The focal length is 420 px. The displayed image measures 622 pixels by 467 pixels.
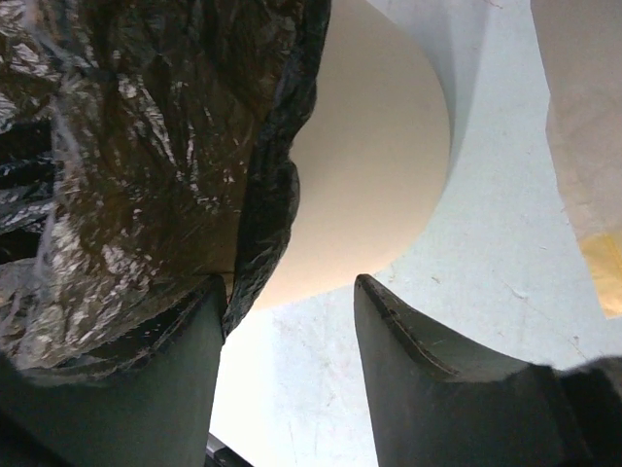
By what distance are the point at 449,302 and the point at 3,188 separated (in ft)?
0.976

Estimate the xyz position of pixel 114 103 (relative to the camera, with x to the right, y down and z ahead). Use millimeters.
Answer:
(-52, -34, 108)

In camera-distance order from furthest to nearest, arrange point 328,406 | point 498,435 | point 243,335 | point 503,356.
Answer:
point 243,335, point 328,406, point 503,356, point 498,435

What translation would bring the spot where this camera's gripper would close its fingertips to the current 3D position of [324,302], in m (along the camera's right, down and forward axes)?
(0.020, 0.044, 0.226)

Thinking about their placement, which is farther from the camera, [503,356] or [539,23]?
[539,23]

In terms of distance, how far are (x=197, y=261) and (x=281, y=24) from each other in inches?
3.06

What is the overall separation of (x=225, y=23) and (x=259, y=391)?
0.396 m

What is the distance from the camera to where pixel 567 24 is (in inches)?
4.37

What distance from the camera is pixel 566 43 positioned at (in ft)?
0.373

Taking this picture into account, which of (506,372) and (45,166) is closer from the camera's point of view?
(506,372)

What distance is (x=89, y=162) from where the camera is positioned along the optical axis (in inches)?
4.22

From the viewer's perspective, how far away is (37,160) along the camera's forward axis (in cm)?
25.8

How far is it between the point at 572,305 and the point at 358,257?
0.411 ft

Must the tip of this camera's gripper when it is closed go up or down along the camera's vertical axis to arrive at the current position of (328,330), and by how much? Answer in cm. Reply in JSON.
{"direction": "down", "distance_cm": 6.9}

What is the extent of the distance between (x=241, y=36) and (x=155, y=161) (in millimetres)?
44

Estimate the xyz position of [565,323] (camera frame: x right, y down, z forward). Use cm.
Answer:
(14.7, 5.2, 24.9)

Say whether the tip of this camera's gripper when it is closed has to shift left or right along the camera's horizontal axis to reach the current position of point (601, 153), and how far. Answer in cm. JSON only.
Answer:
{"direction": "right", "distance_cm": 8.7}

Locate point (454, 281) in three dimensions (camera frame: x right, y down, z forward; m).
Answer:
(0.098, 0.033, 0.294)

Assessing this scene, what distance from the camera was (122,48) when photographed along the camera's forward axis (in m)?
0.107

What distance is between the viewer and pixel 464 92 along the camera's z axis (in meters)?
0.284

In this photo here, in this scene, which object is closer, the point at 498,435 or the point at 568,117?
the point at 498,435

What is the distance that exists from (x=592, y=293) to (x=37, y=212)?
32.1 cm

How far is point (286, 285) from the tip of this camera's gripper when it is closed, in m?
0.088

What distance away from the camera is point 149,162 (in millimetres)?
118

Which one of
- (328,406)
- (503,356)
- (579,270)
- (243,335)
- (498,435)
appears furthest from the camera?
(243,335)

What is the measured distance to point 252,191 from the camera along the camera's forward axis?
0.442 ft

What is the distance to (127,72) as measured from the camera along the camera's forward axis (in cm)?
10.8
